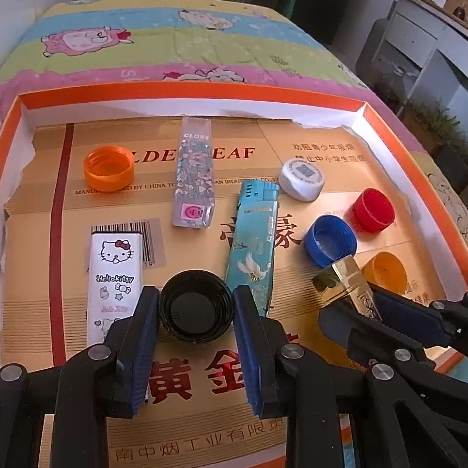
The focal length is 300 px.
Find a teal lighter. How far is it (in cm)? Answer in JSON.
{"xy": [251, 260], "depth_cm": 14.1}
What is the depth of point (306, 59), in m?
0.368
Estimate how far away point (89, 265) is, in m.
0.128
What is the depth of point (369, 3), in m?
1.516
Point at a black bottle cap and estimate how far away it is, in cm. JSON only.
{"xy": [197, 302], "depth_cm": 12.4}
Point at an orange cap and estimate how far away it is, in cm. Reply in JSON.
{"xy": [108, 166], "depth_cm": 17.1}
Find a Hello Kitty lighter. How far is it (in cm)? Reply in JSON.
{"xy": [116, 254], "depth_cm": 13.2}
